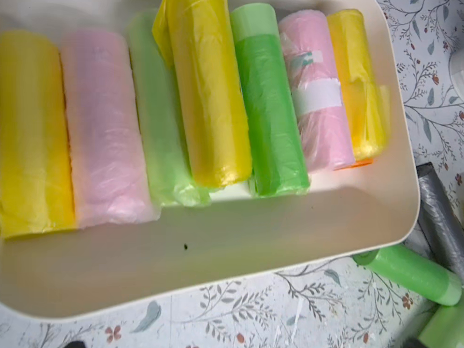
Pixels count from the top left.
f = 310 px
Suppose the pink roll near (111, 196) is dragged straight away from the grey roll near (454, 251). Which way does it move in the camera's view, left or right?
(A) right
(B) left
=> (B)
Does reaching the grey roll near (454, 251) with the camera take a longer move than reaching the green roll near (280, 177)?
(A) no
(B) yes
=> (B)
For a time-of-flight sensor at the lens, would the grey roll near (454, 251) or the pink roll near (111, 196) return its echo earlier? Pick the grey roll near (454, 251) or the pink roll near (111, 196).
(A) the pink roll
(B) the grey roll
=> (A)
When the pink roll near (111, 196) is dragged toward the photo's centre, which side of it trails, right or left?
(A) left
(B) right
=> (A)
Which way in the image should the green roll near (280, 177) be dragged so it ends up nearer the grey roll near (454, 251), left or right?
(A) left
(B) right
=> (B)
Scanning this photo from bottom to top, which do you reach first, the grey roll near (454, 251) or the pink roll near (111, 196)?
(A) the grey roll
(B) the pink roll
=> (A)
